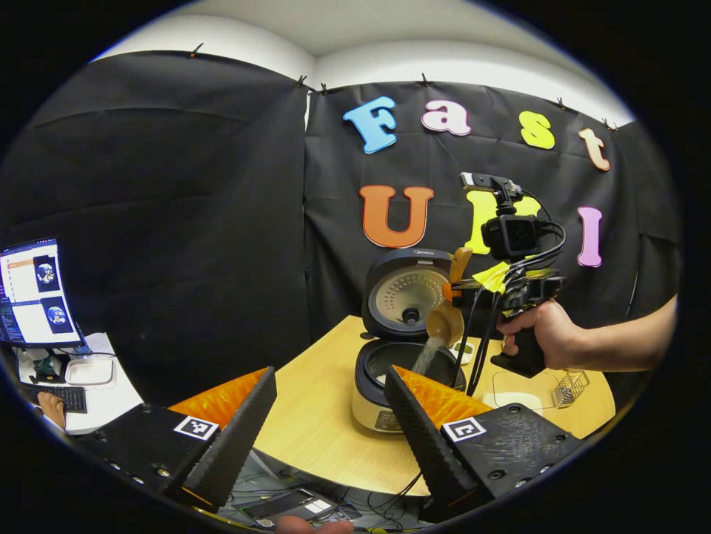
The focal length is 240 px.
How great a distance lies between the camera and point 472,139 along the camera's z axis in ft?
2.551

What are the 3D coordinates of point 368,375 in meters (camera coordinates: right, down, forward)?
(0.027, 0.229, 0.399)

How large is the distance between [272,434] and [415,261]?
1.530 ft

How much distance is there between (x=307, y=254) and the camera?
1068 mm

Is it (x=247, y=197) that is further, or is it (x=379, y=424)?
(x=247, y=197)

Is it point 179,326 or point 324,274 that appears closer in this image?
point 179,326

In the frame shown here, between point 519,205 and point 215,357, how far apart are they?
1359mm

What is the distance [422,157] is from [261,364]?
1.223 meters

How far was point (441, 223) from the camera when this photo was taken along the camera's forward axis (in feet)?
2.958

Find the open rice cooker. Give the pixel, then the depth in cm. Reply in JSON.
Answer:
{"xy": [370, 387], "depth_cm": 37.8}

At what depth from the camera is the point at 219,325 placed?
721 millimetres

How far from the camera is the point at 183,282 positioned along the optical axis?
0.593 m

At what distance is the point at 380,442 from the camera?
33.8 cm

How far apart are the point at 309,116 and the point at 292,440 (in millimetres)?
1359

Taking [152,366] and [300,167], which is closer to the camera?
[152,366]

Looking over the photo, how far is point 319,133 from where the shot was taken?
0.939 meters

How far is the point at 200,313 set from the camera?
654mm

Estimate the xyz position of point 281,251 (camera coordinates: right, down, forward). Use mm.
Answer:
(-303, -71, 931)

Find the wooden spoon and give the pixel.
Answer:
(445, 320)

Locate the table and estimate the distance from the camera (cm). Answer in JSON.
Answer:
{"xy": [312, 423], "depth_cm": 38.0}
